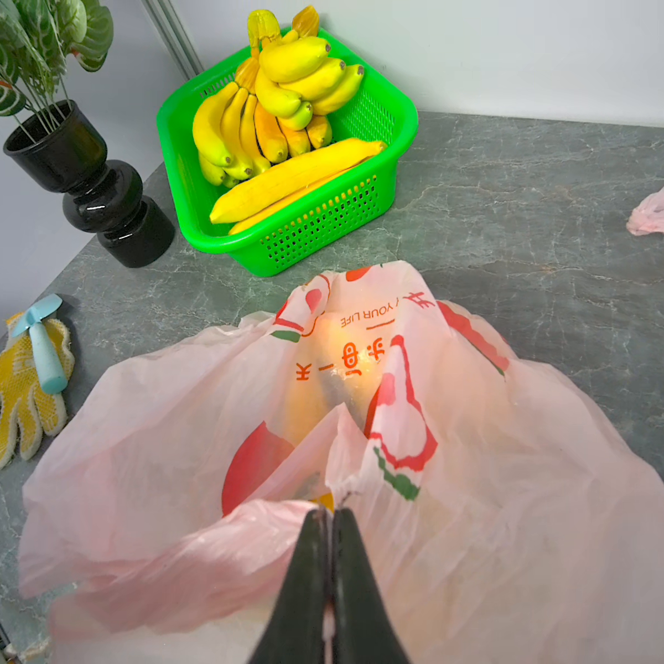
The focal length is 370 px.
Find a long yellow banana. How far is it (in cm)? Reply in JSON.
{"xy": [294, 174], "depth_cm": 41.9}
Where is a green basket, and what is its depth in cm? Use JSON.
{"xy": [378, 116], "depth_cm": 42.8}
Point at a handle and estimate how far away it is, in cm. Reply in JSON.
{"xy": [46, 361], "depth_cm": 44.3}
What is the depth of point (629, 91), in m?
0.399
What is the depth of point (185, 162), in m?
0.485
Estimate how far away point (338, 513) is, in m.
0.099
